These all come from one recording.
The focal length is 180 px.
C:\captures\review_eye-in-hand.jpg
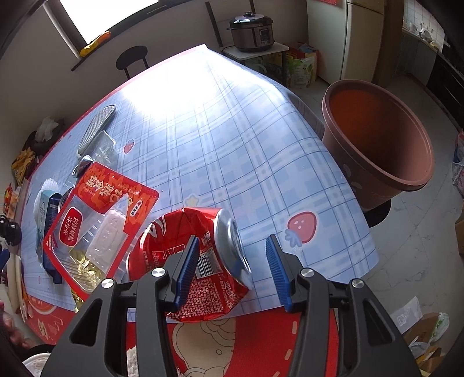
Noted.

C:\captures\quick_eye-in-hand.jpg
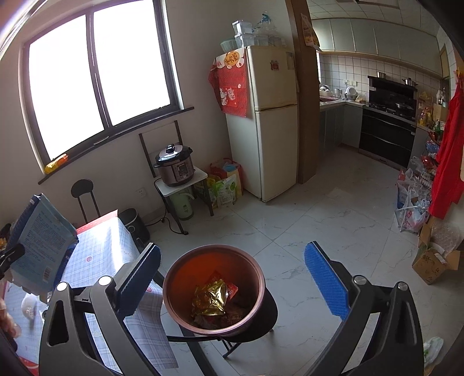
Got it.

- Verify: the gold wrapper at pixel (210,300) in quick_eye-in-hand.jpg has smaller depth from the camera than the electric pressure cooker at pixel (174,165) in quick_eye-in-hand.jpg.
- Yes
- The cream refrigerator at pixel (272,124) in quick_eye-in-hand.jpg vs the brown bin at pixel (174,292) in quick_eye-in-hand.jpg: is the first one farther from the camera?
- Yes
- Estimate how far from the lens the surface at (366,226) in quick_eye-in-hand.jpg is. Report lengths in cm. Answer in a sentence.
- The picture puts the surface at (366,226) in quick_eye-in-hand.jpg at a depth of 121.5 cm.
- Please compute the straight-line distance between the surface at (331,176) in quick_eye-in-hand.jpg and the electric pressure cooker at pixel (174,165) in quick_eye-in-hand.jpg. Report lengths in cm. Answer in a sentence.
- distance from the surface at (331,176) in quick_eye-in-hand.jpg to the electric pressure cooker at pixel (174,165) in quick_eye-in-hand.jpg is roughly 173.6 cm
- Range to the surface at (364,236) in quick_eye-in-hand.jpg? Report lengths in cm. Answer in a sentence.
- As far as I can tell, the surface at (364,236) in quick_eye-in-hand.jpg is 114.3 cm from the camera.
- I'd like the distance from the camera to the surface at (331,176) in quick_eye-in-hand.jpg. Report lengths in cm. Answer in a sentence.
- The surface at (331,176) in quick_eye-in-hand.jpg has a depth from the camera of 189.5 cm.
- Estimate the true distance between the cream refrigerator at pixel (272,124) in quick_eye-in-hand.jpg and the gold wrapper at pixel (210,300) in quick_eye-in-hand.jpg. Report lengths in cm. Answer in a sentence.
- Measured in 3D, the distance from the cream refrigerator at pixel (272,124) in quick_eye-in-hand.jpg to the gold wrapper at pixel (210,300) in quick_eye-in-hand.jpg is 125.4 cm.
